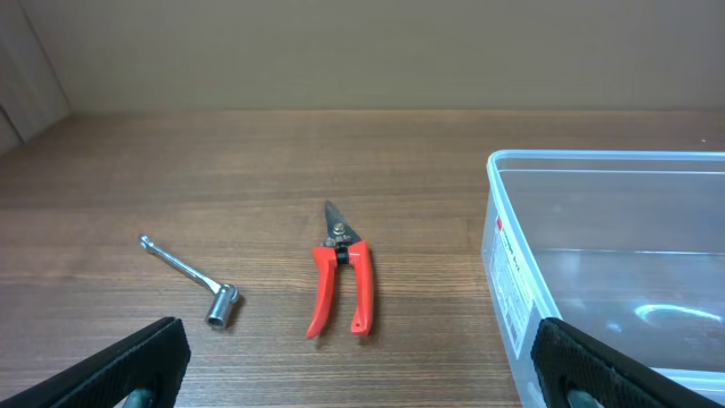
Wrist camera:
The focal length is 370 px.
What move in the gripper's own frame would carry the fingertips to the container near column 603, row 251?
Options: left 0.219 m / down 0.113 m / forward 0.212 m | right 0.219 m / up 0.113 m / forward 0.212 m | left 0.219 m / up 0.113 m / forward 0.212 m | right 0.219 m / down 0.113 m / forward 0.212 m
right 0.219 m / down 0.113 m / forward 0.212 m
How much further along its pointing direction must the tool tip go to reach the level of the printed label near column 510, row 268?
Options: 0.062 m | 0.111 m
0.111 m
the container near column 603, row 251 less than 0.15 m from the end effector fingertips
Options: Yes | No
No
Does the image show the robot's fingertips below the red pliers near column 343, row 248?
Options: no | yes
yes
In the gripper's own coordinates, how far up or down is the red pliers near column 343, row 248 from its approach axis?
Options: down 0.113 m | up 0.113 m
down 0.113 m
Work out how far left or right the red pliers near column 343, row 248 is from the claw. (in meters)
left 0.019 m
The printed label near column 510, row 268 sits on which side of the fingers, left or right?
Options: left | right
right
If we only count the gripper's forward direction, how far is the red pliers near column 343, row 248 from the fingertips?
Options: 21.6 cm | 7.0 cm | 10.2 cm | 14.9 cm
21.6 cm
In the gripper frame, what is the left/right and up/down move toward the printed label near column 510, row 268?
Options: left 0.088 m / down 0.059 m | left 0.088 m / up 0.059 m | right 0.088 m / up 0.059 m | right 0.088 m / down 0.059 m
right 0.088 m / down 0.059 m
